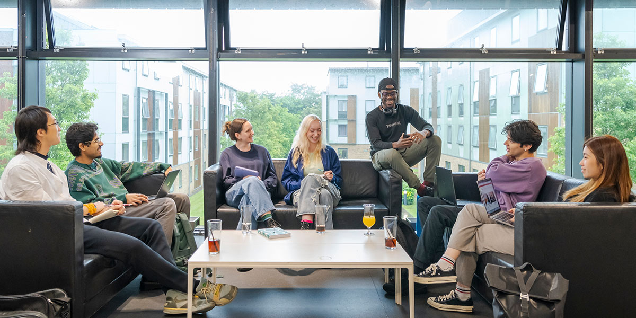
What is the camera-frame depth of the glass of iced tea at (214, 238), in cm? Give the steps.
Opposite edges: (214, 219), (214, 254)
Real size across the line of sight ≈ 19.2 cm
Size in pixels = 254 - 219 = 35 px
Focal length ≈ 500 px
Distance = focal length * real size / size in pixels = 500 * 19.2 / 35 = 274.3 cm
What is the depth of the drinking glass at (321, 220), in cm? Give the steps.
Opposite edges: (321, 204), (321, 233)
Real size across the line of sight ≈ 18.7 cm
Size in pixels = 233 - 204 = 29 px
Distance = focal length * real size / size in pixels = 500 * 18.7 / 29 = 322.4 cm
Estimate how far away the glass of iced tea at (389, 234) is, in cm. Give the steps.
Opposite edges: (390, 215), (390, 249)
Real size across the line of sight ≈ 18.9 cm
Size in pixels = 249 - 215 = 34 px
Distance = focal length * real size / size in pixels = 500 * 18.9 / 34 = 277.9 cm
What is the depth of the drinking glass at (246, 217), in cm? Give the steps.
Opposite edges: (246, 204), (246, 233)
Real size across the line of sight ≈ 18.5 cm
Size in pixels = 233 - 204 = 29 px
Distance = focal length * real size / size in pixels = 500 * 18.5 / 29 = 319.0 cm
